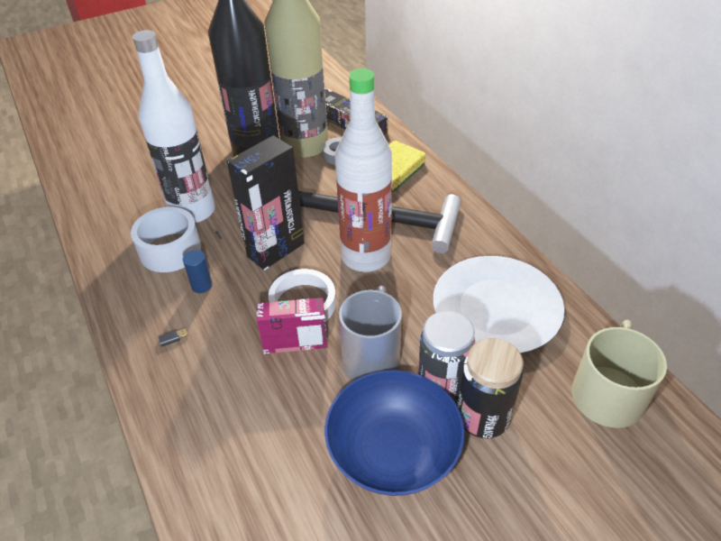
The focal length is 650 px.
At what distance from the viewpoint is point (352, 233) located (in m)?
0.912

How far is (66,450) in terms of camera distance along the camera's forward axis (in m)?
1.513

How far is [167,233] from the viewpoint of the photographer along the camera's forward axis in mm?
1028

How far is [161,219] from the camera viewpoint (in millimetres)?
1007

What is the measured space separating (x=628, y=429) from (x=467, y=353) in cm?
22.0

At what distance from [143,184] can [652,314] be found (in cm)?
102.6

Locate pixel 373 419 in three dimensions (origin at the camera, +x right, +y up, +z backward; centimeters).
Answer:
(1.6, -18.1, -78.5)

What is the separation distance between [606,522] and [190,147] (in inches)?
28.97

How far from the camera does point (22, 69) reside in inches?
55.42

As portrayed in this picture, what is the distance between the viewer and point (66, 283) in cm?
188.5

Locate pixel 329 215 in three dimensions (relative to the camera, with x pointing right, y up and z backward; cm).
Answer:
(-5.1, 9.0, -105.4)

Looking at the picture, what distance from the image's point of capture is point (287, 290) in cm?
94.1

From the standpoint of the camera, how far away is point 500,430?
0.757m

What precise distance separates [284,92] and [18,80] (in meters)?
0.681

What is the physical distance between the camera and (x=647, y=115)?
115.5cm

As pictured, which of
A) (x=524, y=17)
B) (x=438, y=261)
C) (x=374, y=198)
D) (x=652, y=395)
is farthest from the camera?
(x=524, y=17)

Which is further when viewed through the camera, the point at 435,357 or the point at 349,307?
the point at 349,307

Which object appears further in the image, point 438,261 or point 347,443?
point 438,261

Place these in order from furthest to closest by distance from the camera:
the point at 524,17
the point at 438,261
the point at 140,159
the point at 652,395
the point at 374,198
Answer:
the point at 524,17 > the point at 140,159 > the point at 438,261 > the point at 374,198 > the point at 652,395

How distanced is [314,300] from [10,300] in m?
1.382

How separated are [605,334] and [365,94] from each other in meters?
0.409

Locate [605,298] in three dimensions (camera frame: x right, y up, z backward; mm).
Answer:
(547, -61, -1445)
